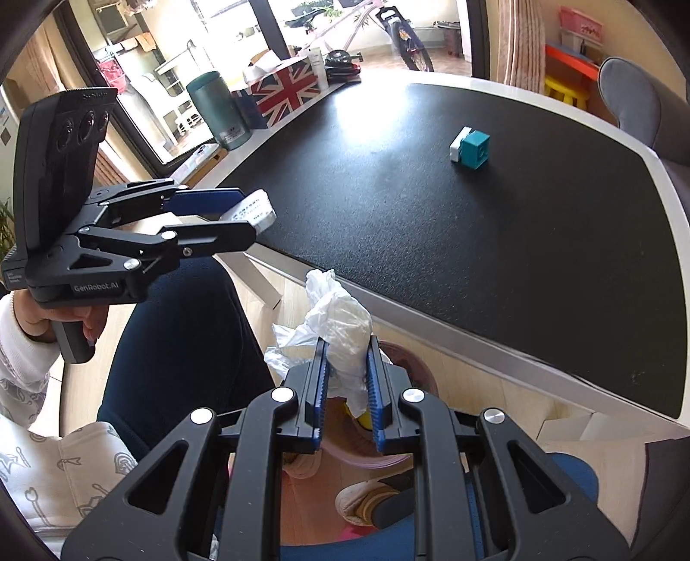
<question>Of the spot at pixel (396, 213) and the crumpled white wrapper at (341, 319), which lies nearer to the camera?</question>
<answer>crumpled white wrapper at (341, 319)</answer>
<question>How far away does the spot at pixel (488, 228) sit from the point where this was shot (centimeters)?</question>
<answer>20.3</answer>
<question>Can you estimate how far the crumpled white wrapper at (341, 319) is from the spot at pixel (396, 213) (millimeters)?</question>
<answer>154</answer>
